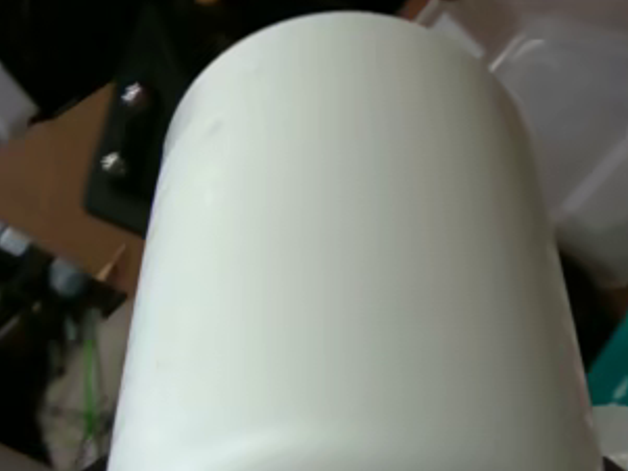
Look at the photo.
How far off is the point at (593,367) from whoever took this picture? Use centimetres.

42.0 cm

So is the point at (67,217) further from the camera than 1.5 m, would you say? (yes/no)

no

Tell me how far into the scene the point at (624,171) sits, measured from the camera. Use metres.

0.389 m

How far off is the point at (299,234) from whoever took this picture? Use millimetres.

75 mm

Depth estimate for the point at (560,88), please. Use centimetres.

59.3 cm

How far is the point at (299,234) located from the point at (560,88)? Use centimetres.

57.9 cm

